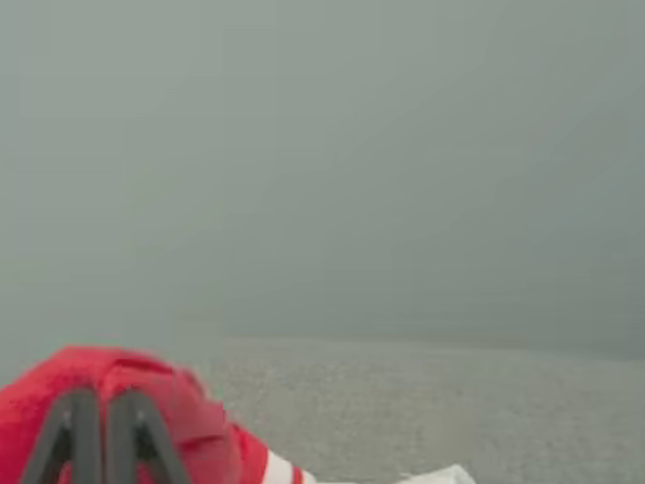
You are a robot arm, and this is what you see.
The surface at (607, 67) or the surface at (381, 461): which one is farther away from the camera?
the surface at (607, 67)

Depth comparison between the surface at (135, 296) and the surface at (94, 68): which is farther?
the surface at (135, 296)

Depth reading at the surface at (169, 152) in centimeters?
60 cm

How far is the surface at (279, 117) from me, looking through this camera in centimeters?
58 cm

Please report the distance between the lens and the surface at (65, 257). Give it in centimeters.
66 cm

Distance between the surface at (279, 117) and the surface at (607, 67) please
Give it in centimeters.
21 cm

